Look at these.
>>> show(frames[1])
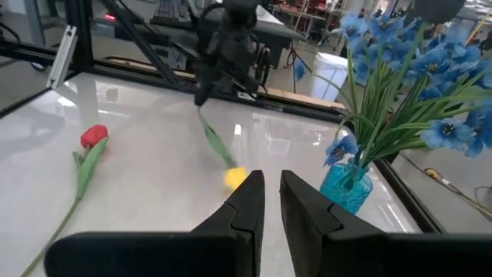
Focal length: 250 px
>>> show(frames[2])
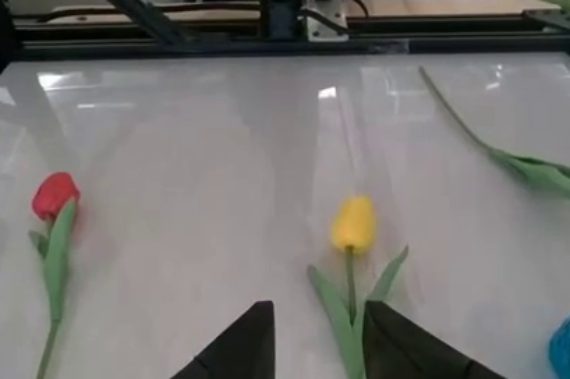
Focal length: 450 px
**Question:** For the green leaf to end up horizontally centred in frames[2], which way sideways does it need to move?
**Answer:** left

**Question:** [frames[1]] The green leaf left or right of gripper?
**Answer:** left

